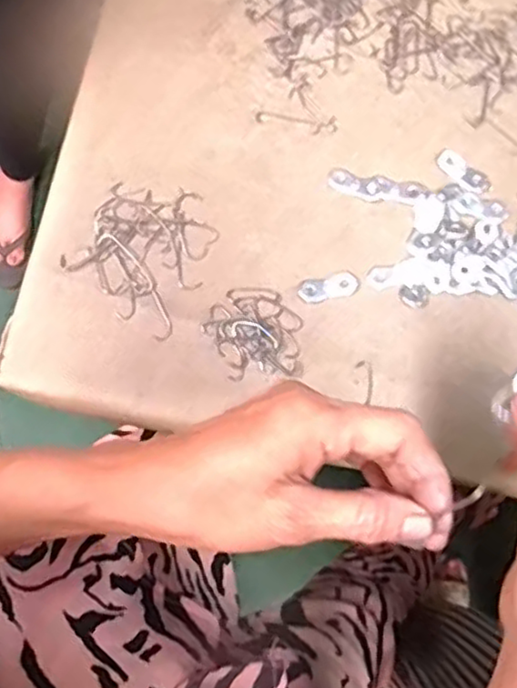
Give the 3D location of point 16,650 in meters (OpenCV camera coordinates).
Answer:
(-0.127, 0.161, 0.354)

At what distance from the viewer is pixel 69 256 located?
452 millimetres

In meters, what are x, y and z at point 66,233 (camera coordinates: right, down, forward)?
(-0.130, -0.075, 0.457)

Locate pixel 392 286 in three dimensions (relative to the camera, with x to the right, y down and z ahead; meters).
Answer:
(0.088, -0.038, 0.455)

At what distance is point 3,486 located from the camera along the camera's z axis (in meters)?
0.277

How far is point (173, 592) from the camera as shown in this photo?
0.483 meters

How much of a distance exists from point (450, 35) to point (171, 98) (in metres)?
0.208

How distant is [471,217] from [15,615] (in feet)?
1.233

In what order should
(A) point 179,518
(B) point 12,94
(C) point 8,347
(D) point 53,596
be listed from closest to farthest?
1. (A) point 179,518
2. (D) point 53,596
3. (C) point 8,347
4. (B) point 12,94

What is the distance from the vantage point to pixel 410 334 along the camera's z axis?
0.449m

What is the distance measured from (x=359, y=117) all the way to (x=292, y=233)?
10.0 centimetres

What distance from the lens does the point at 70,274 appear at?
451 millimetres

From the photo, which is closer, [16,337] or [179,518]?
[179,518]

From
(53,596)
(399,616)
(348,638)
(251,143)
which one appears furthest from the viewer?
(399,616)

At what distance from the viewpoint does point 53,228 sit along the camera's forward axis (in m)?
0.458

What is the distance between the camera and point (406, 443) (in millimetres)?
262

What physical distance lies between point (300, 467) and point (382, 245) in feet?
0.799

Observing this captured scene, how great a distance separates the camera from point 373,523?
257mm

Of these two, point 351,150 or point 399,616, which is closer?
point 351,150

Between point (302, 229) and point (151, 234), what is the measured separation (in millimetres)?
102

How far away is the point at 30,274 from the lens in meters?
0.451

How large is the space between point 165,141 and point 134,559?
0.954 ft

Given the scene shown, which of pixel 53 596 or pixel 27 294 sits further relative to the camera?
pixel 27 294
